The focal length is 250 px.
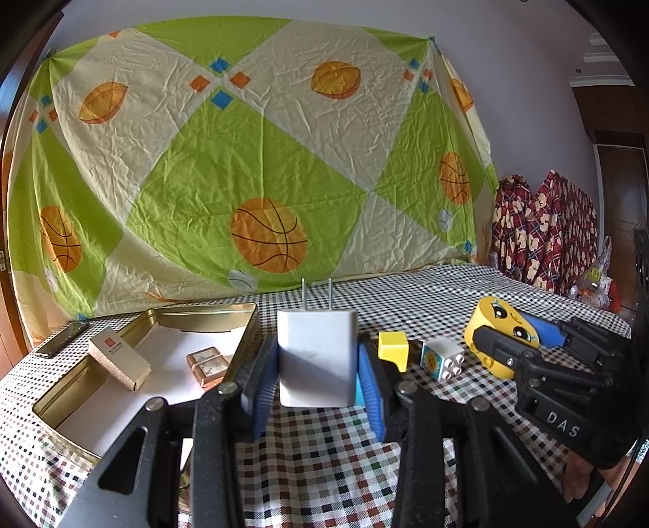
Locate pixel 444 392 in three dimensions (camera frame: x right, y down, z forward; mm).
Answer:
(126, 114, 204)

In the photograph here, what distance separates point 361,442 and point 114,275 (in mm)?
556

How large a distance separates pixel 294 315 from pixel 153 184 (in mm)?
468

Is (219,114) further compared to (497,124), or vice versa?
(497,124)

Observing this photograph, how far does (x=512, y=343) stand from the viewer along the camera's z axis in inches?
4.44

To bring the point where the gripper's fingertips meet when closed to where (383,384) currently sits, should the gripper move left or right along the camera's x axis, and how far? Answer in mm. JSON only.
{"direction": "right", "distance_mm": 23}

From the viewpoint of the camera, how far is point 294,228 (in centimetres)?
50.5

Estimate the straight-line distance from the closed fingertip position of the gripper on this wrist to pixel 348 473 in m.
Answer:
0.107

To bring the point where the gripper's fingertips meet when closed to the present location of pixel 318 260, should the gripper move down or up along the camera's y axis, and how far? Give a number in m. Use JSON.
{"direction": "up", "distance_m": 0.072}

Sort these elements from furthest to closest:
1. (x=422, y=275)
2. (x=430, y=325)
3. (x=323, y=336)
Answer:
(x=422, y=275)
(x=430, y=325)
(x=323, y=336)

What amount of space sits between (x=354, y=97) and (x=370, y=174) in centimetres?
20.6

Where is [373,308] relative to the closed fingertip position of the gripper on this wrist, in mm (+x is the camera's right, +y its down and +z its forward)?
(101, 19, 301)

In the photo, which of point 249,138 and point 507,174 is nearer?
point 249,138

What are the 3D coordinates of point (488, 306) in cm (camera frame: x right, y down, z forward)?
(13.0, 2.2, 15.5)

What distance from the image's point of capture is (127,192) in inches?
14.64

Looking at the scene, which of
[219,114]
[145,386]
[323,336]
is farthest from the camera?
[219,114]

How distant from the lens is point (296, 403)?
0.352 ft

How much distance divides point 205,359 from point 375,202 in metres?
0.479

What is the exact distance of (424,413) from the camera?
0.199 ft

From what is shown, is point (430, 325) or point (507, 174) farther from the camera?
point (507, 174)

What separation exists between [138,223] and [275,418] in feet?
1.497

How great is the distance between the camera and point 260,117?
1.403ft

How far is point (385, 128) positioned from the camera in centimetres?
51.9

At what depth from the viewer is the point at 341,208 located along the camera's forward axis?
529 mm

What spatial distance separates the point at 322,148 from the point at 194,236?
32.5 centimetres

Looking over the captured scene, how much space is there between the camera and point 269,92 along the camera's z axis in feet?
1.373

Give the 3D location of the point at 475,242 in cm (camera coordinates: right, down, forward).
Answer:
(48.7, -10.9, 64.9)
